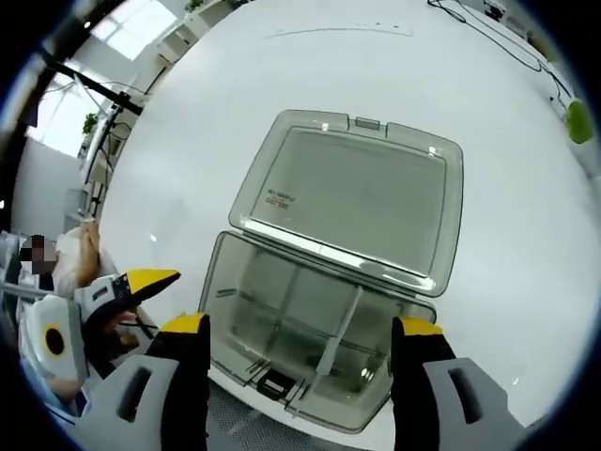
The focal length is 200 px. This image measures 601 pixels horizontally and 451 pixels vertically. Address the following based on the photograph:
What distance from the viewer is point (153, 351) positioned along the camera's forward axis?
0.078 meters

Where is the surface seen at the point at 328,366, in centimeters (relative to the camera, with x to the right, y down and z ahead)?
(2.4, 11.9, 14.3)

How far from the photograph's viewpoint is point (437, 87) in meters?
0.144

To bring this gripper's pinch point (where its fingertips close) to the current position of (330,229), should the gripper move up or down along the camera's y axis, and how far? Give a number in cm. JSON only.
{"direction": "up", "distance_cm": 6.2}

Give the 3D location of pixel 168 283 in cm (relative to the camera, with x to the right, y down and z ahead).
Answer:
(-10.6, 4.2, 12.9)

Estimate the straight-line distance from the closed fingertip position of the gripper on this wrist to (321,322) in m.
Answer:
0.033

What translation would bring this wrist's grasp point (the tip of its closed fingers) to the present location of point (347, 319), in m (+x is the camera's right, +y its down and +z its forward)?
(0.034, 0.010, 0.020)

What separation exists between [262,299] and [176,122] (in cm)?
35.6

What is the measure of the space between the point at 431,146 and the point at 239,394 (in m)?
0.310

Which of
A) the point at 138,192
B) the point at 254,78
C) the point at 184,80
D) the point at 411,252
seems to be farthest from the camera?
the point at 184,80

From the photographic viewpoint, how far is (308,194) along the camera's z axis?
0.478 ft

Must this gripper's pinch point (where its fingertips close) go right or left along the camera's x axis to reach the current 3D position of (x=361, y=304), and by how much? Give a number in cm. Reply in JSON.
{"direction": "right", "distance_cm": 4.3}

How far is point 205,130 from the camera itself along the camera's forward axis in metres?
0.242

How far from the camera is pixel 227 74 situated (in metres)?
0.260

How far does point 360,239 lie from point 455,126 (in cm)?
16.2

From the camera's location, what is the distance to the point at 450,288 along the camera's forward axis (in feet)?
0.405

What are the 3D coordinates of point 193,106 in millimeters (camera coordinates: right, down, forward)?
(-196, -226, 273)

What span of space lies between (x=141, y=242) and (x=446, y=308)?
41.9cm

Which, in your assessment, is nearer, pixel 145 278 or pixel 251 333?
pixel 145 278

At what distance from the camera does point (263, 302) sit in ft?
0.561

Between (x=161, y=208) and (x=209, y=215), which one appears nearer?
(x=209, y=215)

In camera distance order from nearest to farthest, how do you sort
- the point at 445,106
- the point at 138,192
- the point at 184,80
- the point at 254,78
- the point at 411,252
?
1. the point at 411,252
2. the point at 445,106
3. the point at 254,78
4. the point at 138,192
5. the point at 184,80

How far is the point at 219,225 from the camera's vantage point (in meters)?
0.202

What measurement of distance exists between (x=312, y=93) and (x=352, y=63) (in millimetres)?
77

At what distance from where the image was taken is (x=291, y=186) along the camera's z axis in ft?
0.494

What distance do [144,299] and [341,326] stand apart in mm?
166

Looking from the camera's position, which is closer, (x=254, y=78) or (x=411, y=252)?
(x=411, y=252)
